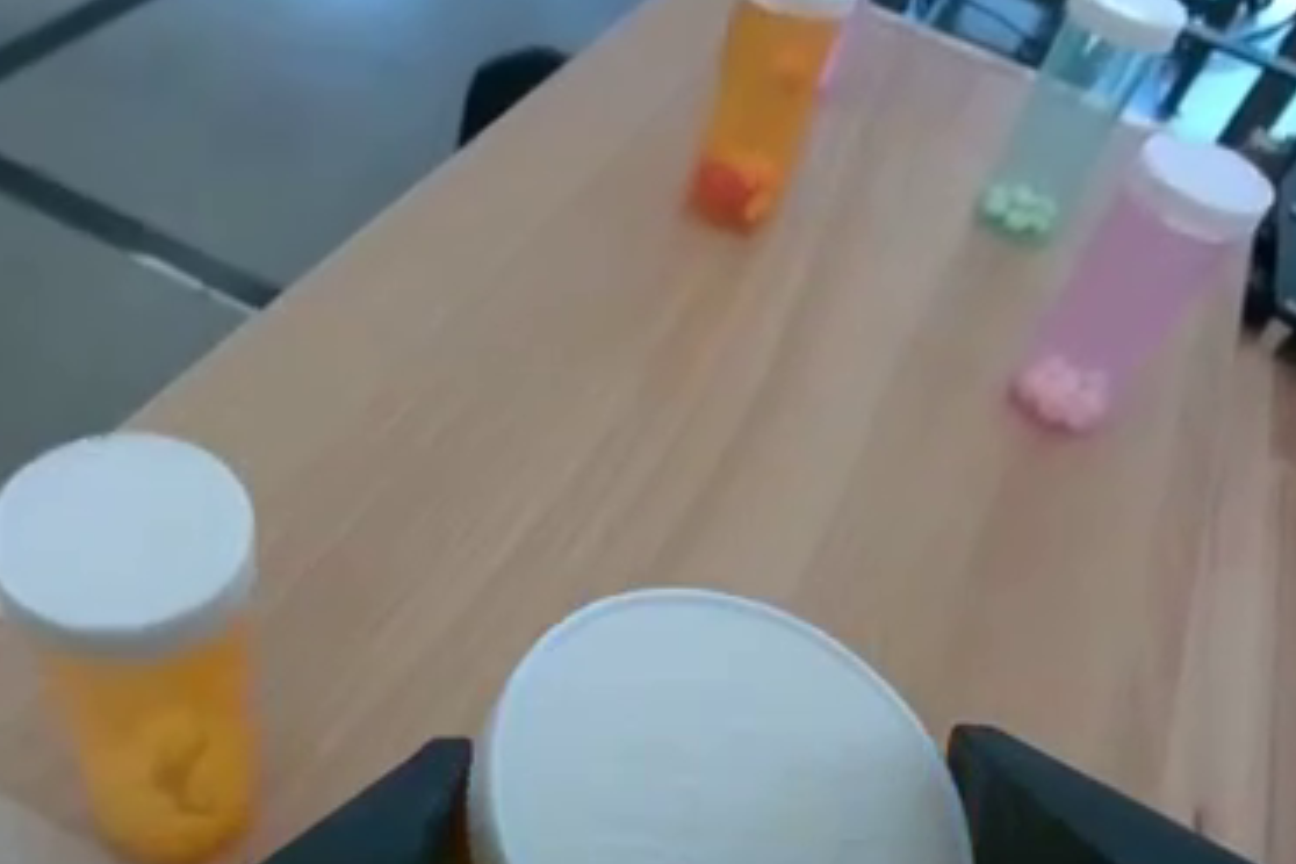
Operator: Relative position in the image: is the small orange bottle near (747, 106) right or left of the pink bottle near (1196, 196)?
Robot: Left
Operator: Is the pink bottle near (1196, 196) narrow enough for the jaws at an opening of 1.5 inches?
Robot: Yes
